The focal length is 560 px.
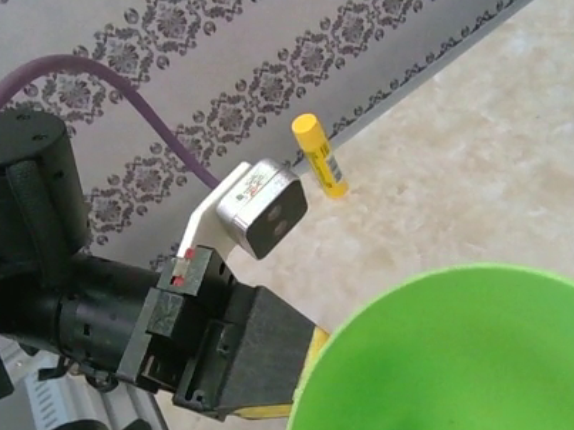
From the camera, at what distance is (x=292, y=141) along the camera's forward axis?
0.730 metres

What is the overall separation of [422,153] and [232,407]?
436mm

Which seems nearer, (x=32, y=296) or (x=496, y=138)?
(x=32, y=296)

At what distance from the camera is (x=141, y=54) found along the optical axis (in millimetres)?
574

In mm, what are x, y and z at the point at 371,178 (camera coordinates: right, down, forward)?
(91, -39, 619)

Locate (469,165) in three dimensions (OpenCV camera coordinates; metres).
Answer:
(0.185, -0.049, 0.579)

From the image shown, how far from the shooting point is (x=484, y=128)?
1.977 feet

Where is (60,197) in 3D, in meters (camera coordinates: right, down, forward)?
(-0.101, -0.008, 0.249)

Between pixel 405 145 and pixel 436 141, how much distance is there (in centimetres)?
3.4

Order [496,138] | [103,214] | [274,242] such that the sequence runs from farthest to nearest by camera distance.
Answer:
[103,214]
[496,138]
[274,242]

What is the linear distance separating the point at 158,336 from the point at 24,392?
480mm

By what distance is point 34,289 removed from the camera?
0.273m

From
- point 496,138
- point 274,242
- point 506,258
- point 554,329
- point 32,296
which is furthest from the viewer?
point 496,138

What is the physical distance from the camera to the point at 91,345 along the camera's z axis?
26.7 centimetres

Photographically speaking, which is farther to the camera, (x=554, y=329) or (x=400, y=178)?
(x=400, y=178)

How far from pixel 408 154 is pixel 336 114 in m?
0.152

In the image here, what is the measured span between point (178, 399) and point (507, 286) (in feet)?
0.565

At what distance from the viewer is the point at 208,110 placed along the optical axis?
25.42 inches

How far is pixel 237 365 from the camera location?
24.7 cm

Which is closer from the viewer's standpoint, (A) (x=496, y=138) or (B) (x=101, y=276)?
(B) (x=101, y=276)

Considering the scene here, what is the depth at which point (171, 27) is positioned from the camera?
0.574 metres

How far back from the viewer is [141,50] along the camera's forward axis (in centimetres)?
57.1

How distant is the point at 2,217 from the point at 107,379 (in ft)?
0.320
